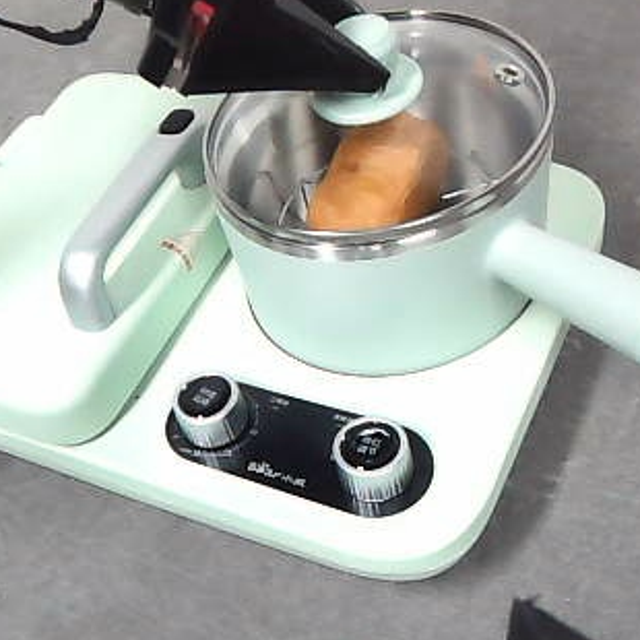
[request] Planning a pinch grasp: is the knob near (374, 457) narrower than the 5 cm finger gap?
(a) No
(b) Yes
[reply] (b) Yes
